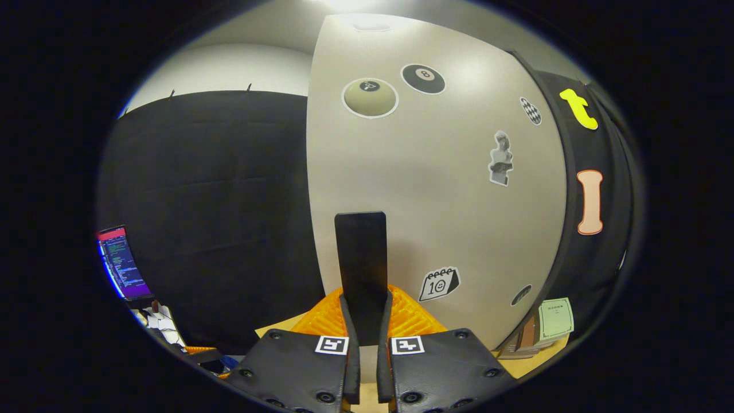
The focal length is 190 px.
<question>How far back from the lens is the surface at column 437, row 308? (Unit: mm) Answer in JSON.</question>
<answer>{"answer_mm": 144}</answer>
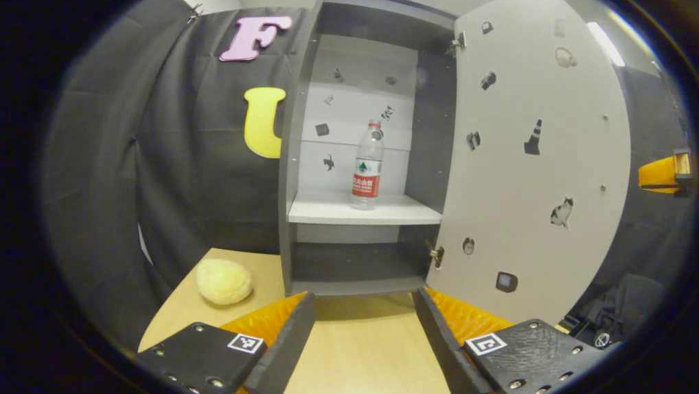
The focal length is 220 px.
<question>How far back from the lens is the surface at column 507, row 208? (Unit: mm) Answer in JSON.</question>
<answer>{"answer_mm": 298}</answer>
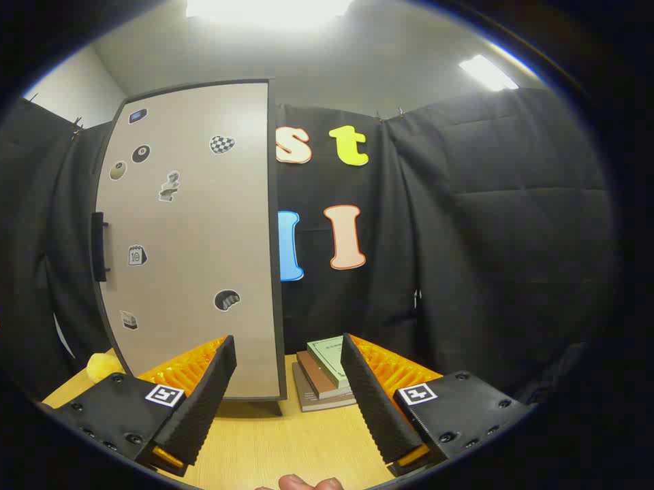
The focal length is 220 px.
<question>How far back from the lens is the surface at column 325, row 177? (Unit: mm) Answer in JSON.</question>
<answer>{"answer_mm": 1049}</answer>
